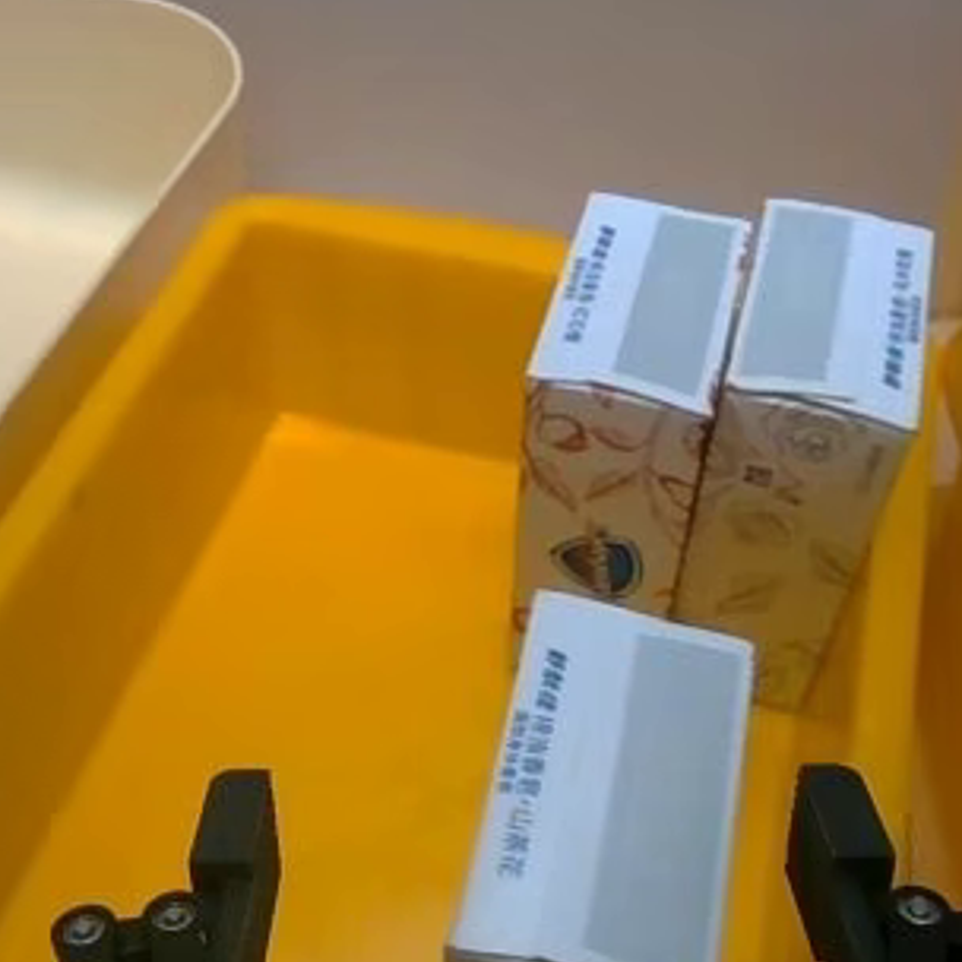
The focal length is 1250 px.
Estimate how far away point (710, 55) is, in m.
0.354
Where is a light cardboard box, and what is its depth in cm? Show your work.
Location: (612, 808)
Edge pixels: (484, 825), (729, 856)
Span in pixels = √((729 − 484)² + (856 − 825)²) = 247 px
Actual span ≈ 3.4 cm
Distance from the camera = focal length × actual span ÷ span in pixels = 1250 × 3.4 ÷ 247 = 17.2 cm
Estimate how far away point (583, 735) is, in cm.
18.0
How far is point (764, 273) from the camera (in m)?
0.247
